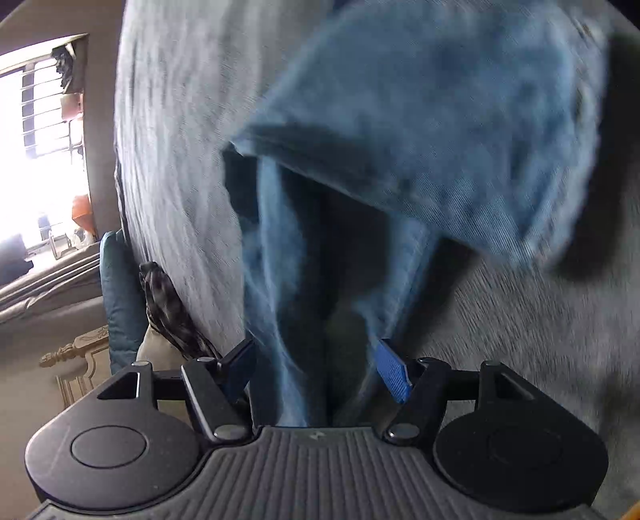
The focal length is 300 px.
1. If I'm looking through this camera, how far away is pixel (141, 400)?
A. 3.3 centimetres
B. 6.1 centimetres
B. 6.1 centimetres
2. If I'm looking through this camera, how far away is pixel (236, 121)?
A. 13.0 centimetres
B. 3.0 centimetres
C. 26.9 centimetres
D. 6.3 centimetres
C. 26.9 centimetres
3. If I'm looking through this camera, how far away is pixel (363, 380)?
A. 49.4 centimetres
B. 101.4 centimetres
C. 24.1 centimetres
C. 24.1 centimetres
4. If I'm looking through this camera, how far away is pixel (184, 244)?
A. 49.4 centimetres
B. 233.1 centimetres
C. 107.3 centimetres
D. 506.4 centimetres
A. 49.4 centimetres
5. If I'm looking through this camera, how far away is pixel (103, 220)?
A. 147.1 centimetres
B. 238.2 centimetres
A. 147.1 centimetres
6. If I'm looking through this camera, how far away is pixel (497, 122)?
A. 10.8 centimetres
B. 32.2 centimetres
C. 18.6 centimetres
A. 10.8 centimetres
